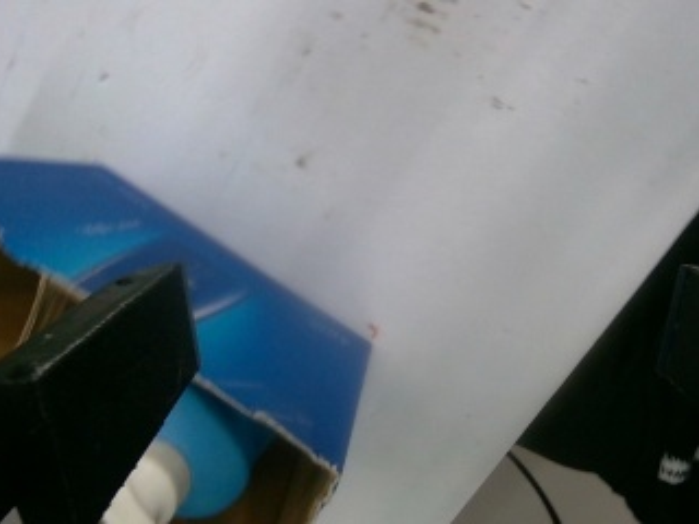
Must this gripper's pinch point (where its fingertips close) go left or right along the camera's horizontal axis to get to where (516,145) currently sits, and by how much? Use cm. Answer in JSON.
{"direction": "right", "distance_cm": 10.1}

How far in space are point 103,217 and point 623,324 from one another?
14.55 inches

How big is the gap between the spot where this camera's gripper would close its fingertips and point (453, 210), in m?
0.239

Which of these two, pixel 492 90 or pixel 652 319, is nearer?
pixel 492 90

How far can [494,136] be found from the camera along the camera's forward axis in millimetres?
328

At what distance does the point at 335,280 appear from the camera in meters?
0.359

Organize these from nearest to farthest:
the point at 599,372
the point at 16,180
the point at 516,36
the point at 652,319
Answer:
the point at 16,180 < the point at 516,36 < the point at 652,319 < the point at 599,372

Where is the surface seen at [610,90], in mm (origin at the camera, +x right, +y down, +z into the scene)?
(180, -118, 313)

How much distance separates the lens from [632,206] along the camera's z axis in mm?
325

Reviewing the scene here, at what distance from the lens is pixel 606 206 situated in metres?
0.327

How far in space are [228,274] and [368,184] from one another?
116mm

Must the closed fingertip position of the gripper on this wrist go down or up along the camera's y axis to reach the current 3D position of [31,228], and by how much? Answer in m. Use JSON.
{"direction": "up", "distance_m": 0.023}

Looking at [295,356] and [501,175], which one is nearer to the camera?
[295,356]

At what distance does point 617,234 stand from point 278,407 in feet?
0.872

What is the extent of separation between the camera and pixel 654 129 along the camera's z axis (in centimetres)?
31.4

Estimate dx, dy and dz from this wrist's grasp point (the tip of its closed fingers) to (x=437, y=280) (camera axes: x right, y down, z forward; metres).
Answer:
(0.049, 0.006, 0.238)

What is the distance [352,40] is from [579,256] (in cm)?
22.4

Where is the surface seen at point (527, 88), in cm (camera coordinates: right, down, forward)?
(12.3, -12.0, 31.9)

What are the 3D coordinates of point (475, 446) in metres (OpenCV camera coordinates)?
(0.100, 0.147, 0.371)

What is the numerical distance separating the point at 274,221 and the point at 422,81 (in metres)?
0.146

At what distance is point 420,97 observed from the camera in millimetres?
329

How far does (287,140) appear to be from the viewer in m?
0.346

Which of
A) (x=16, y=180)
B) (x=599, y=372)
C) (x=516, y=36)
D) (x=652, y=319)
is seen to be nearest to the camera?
(x=16, y=180)

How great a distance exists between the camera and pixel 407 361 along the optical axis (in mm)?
364

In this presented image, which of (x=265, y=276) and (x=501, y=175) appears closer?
(x=501, y=175)

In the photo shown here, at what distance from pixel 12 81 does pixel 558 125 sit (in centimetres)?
39.7

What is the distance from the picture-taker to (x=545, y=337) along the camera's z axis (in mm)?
350
